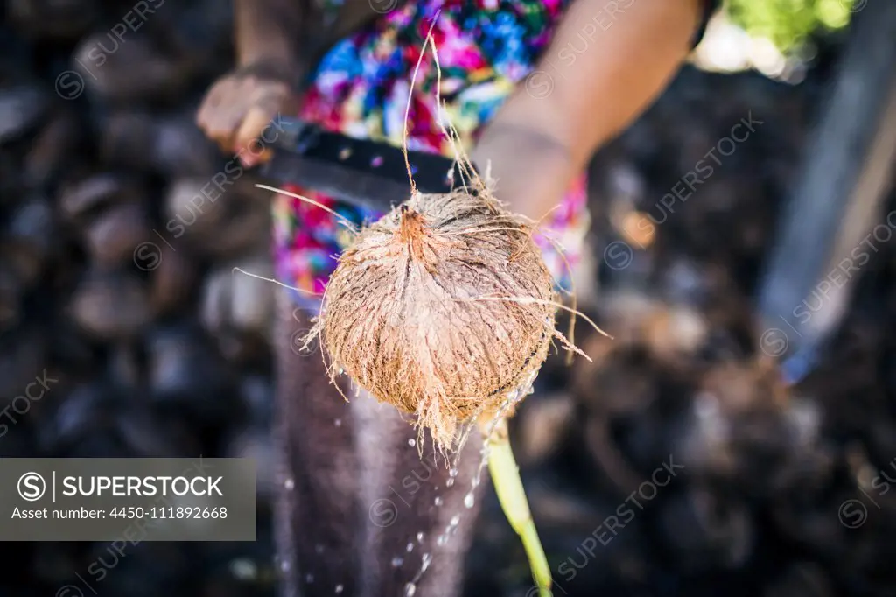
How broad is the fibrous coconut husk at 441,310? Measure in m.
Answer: 0.119 metres
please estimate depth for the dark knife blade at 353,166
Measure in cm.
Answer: 67.6 centimetres
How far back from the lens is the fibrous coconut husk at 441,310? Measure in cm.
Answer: 56.7 centimetres
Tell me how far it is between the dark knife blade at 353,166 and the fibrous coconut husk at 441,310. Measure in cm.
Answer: 15.0 centimetres
